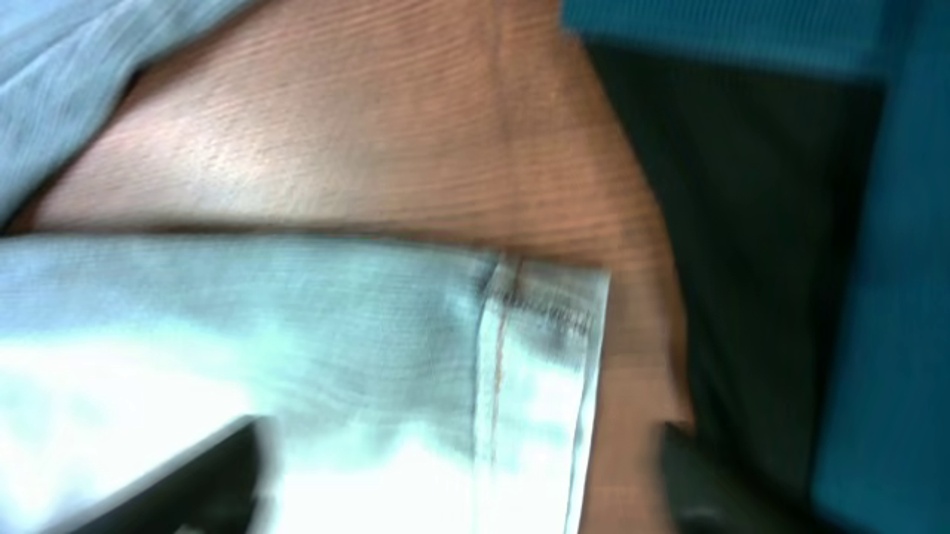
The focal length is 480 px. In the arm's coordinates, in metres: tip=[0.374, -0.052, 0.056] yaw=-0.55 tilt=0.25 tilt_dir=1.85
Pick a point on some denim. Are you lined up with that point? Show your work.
Denim: at (410, 350)
Going straight down, the gripper lands at: (508, 323)
Offset right in the image ~ -0.035 m
Offset up in the image ~ -0.014 m
Image right, in the arm's axes = (cos(yaw), sin(yaw)) = (cos(-0.55), sin(-0.55)) = (0.853, -0.523)
Image up, in the arm's axes = (-sin(yaw), cos(yaw)) = (0.523, 0.853)
Move = offset right * image right + offset up * image up = -0.035 * (0.853, -0.523) + (-0.014) * (0.523, 0.853) = (-0.037, 0.006) m
Target = tip + move = (0.374, -0.052) + (-0.037, 0.006) = (0.337, -0.046) m
Distance to move = sqrt((-0.037)**2 + 0.006**2) = 0.037 m
Lined up (within 0.02 m)? 0.037 >= 0.02, so no
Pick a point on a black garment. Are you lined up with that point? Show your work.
Black garment: at (753, 140)
Going straight down, the gripper lands at: (508, 323)
Offset right in the image ~ 0.060 m
Offset up in the image ~ 0.058 m
Image right, in the arm's axes = (cos(yaw), sin(yaw)) = (cos(-0.55), sin(-0.55)) = (0.853, -0.523)
Image up, in the arm's axes = (-sin(yaw), cos(yaw)) = (0.523, 0.853)
Move = offset right * image right + offset up * image up = 0.060 * (0.853, -0.523) + 0.058 * (0.523, 0.853) = (0.082, 0.018) m
Target = tip + move = (0.374, -0.052) + (0.082, 0.018) = (0.456, -0.034) m
Distance to move = sqrt(0.082**2 + 0.018**2) = 0.084 m
Lined up (within 0.02 m)? 0.084 >= 0.02, so no
